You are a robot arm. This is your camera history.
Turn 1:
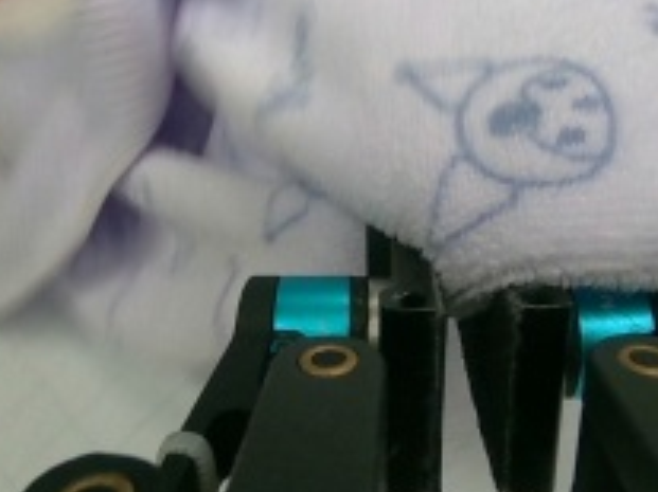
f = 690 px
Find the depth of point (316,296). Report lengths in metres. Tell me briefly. Approximately 0.089 m.
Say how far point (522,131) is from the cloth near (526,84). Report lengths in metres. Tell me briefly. Roughly 0.007 m.
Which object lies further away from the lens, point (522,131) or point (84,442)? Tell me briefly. Point (84,442) lies farther out.
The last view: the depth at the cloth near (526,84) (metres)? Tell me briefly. 0.091 m, roughly.
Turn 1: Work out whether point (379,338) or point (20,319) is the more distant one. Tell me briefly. Point (20,319) is deeper.
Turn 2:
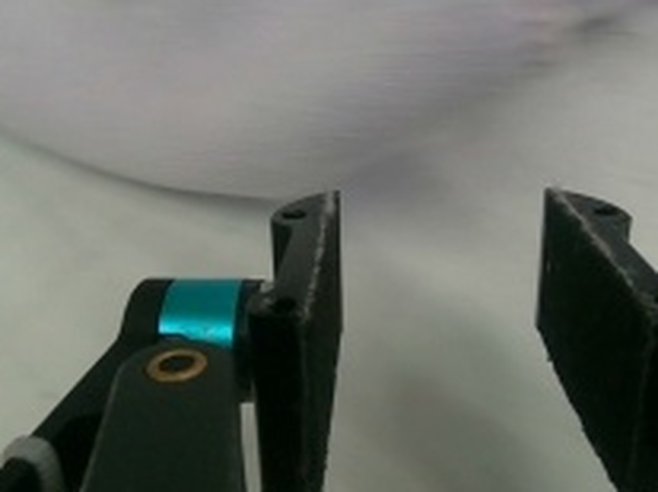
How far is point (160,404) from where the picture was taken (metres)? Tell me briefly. Roughly 0.065 m from the viewpoint.
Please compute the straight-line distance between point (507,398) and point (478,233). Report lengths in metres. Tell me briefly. I'd say 0.034 m.
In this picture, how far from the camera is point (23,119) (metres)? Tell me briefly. The depth is 0.173 m.
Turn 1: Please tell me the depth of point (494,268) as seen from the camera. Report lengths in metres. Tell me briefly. Roughly 0.089 m from the viewpoint.
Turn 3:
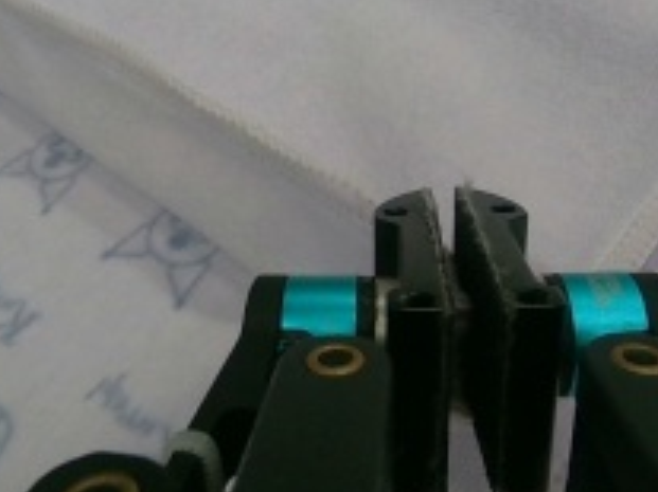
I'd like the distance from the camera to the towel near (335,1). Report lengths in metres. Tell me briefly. Roughly 0.197 m from the viewpoint.
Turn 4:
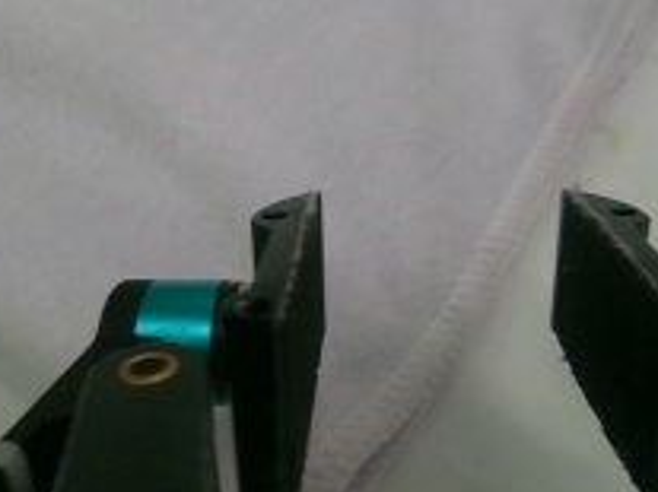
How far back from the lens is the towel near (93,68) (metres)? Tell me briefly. Roughly 0.191 m.
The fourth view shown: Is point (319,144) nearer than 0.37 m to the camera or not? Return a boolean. True
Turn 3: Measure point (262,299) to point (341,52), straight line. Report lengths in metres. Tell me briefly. Somewhere around 0.115 m.
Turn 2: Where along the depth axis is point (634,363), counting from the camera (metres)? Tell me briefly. 0.070 m from the camera.
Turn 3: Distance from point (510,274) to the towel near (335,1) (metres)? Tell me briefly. Looks like 0.138 m.
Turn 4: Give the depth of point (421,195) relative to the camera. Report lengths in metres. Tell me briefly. Close to 0.156 m.
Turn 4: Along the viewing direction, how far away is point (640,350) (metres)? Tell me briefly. About 0.074 m from the camera.
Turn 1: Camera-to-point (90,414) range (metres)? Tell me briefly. Looks like 0.227 m.
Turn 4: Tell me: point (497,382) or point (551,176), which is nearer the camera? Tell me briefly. Going with point (497,382).
